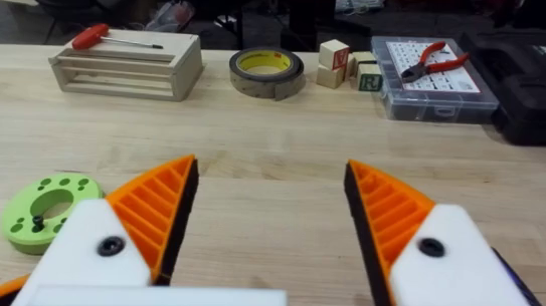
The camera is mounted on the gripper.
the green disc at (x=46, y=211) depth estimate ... 35.6cm
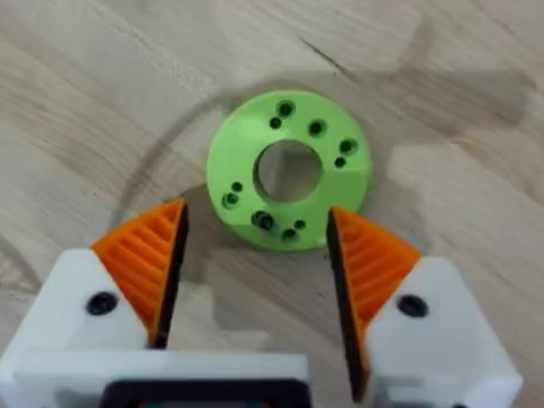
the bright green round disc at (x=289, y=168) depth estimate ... 23.8cm
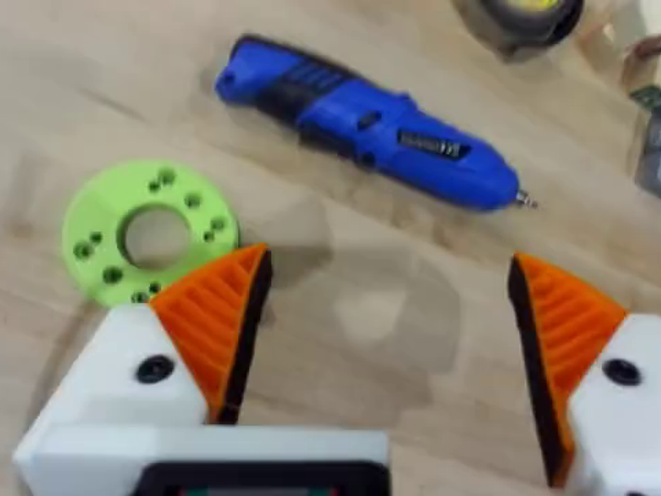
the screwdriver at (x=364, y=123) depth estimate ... 30.3cm
